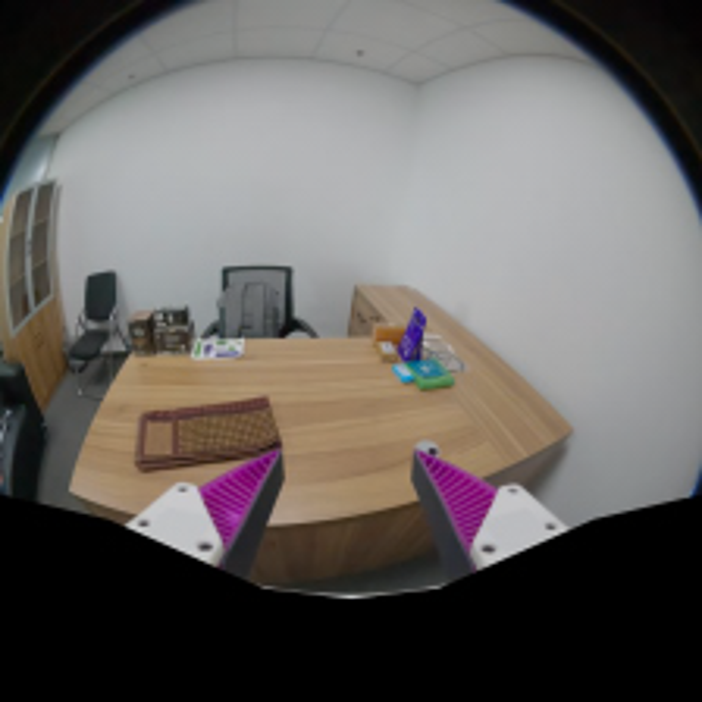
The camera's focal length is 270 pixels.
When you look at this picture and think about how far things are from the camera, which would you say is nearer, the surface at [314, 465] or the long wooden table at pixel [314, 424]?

The surface at [314, 465].

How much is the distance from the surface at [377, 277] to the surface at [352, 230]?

Approx. 0.46 meters.

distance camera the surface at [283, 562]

Approx. 0.58 meters.

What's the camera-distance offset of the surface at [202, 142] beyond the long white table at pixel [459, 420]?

Long white table not found.

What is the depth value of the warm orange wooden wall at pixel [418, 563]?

Not in view.

